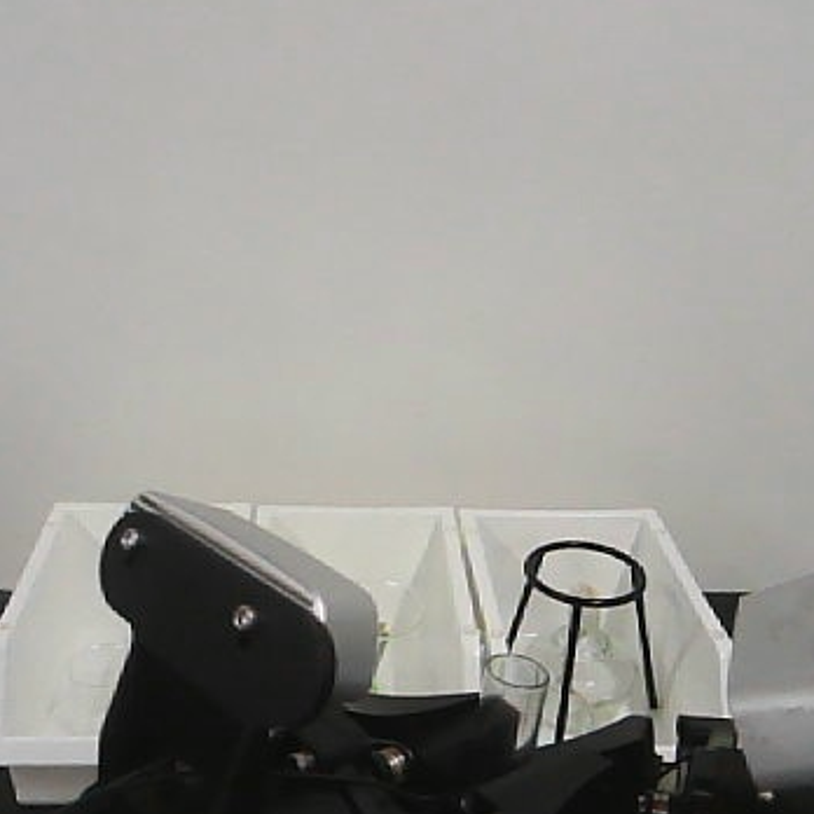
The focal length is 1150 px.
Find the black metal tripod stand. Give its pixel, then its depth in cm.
(532, 576), 89.9 cm
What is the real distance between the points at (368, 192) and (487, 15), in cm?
14.8
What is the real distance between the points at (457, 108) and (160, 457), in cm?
36.0
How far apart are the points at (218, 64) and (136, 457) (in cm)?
31.5
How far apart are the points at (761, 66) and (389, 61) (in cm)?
26.7
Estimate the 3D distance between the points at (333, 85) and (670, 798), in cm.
64.0
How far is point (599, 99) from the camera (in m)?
0.83
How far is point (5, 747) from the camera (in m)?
0.72
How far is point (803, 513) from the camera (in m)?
0.97
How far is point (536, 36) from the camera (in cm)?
81.4
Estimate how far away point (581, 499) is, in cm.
95.3
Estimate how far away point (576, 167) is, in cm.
85.2
